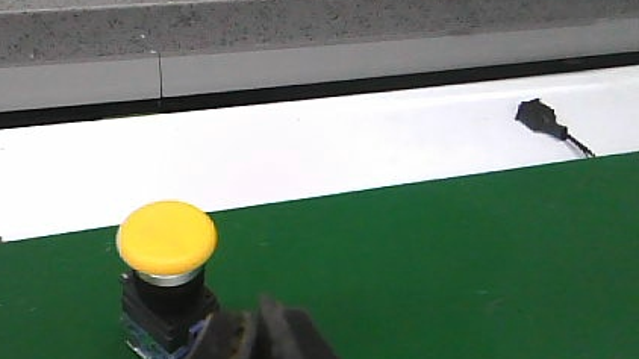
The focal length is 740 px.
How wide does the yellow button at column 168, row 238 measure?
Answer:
3.7 cm.
